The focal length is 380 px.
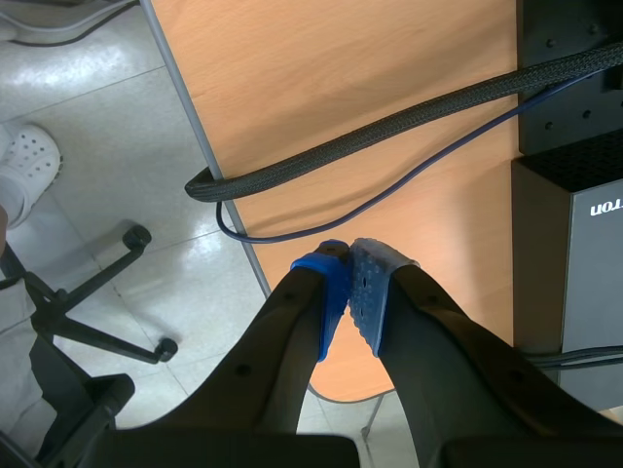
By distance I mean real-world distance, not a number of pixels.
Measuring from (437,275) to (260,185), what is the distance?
191 millimetres

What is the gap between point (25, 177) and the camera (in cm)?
87.9

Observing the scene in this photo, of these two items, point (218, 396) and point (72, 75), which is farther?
point (72, 75)

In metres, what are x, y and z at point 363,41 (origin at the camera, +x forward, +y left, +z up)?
(0.263, -0.034, 0.139)

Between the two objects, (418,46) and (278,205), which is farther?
(278,205)

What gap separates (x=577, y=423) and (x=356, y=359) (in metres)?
0.362

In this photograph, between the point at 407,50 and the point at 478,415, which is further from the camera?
the point at 407,50

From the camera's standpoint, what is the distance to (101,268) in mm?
1125

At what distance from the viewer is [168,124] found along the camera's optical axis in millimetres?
951

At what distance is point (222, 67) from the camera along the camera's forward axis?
0.863ft

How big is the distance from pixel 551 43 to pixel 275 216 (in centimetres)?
23.9

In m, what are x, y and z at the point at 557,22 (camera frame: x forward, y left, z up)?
(0.263, -0.169, 0.152)

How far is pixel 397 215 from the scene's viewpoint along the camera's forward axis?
330 millimetres

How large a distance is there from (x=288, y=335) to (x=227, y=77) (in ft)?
0.782

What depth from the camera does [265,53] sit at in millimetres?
261

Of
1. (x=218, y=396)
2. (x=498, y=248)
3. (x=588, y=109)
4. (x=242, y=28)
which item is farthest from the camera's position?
(x=498, y=248)

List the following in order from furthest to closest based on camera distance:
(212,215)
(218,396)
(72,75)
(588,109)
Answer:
(212,215) > (72,75) > (588,109) > (218,396)

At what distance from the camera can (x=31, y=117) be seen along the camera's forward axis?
91.4 centimetres

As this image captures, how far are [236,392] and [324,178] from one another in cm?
25.7

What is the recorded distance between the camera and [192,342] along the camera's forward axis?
1295mm

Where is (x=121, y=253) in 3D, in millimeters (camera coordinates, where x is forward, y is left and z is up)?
(1108, 562, -34)

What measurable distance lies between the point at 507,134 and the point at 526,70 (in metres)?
0.062

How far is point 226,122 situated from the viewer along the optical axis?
0.921 feet
